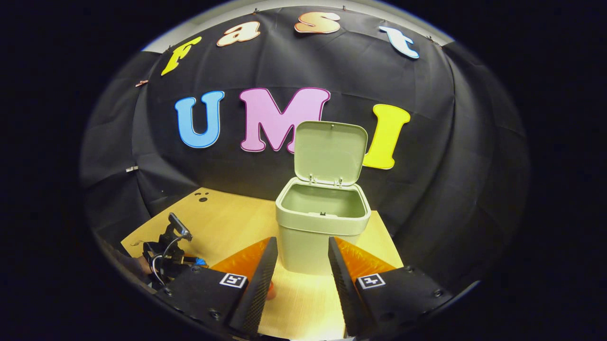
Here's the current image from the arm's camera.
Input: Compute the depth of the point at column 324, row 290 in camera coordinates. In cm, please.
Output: 30.5
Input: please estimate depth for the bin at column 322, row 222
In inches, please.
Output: 10.1
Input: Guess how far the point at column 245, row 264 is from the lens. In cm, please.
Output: 8.8
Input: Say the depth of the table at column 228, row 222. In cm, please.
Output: 56.9
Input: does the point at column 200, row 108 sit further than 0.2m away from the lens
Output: yes
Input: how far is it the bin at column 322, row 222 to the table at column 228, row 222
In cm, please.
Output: 49.2
